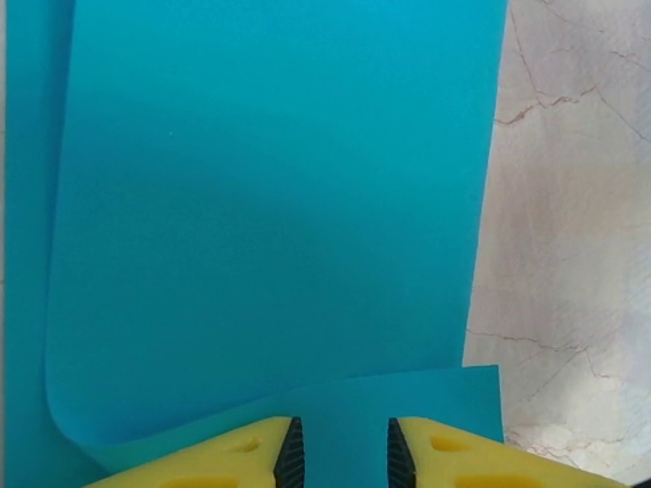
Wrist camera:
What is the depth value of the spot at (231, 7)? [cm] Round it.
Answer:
Approximately 8 centimetres
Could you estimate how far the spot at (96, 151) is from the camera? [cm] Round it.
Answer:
Approximately 7 centimetres
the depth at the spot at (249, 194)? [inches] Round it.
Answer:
Approximately 3 inches
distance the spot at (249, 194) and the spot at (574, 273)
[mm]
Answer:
Approximately 124 millimetres
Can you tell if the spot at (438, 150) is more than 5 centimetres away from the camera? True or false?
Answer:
True
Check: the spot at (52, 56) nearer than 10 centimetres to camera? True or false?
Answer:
True
